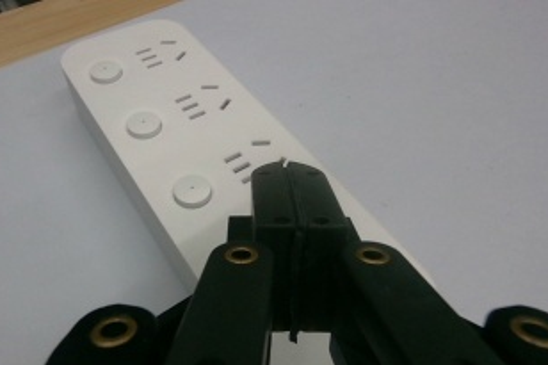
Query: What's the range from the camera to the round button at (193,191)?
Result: 14.4cm or so.
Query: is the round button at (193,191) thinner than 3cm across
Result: Yes
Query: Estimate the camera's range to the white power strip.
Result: 16.4cm.
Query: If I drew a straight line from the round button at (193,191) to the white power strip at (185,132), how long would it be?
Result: Roughly 3.3cm in a straight line.
